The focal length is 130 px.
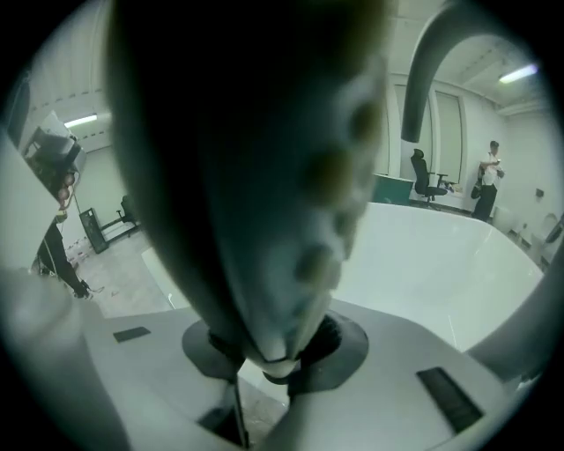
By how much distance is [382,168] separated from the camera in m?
2.23

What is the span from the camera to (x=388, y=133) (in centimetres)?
187.3
